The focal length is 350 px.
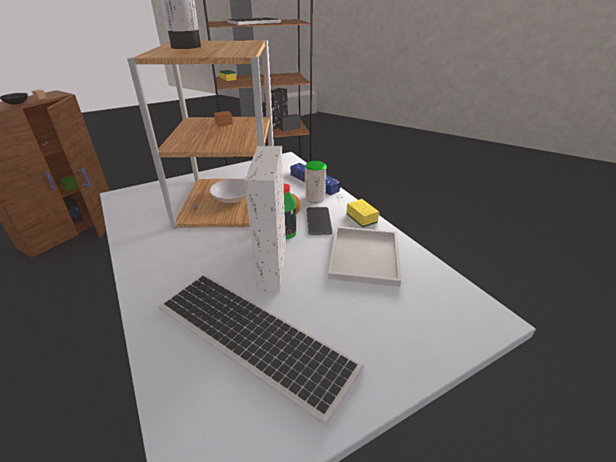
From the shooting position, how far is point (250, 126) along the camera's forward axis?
1.075 meters

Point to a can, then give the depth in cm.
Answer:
[315, 181], 111.0 cm

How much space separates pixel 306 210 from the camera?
1107mm

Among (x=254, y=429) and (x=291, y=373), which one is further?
(x=291, y=373)

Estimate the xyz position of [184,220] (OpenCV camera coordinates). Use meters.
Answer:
(-0.367, -0.032, 1.046)

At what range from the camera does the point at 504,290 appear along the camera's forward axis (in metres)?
1.831

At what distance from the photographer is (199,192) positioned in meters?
1.186

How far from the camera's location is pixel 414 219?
2385 millimetres

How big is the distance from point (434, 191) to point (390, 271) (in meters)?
2.015

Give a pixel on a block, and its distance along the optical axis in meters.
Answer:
(223,118), 1.064 meters

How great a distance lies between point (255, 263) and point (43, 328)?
1.434m

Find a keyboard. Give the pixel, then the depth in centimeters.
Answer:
(266, 345), 67.7 centimeters

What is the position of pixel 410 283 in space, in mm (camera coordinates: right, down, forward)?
(244, 125, 847)

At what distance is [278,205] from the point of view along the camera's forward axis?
0.748 meters

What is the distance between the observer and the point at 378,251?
94.2cm

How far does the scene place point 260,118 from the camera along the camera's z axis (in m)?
0.854

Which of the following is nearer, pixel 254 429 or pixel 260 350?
pixel 254 429

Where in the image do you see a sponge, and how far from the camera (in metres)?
(362,213), 1.031 metres

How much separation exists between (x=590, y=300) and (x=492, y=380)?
2.643 ft

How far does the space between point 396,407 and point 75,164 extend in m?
2.086

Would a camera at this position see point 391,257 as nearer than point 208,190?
Yes
